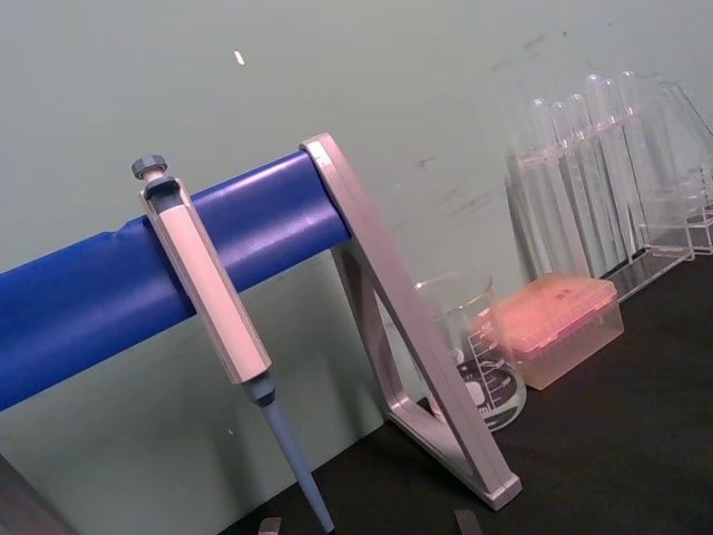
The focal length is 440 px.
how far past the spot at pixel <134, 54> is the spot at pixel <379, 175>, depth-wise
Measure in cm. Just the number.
10.2

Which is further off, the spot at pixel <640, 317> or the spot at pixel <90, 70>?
spot at pixel <640, 317>

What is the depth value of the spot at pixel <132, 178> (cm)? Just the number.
39.0

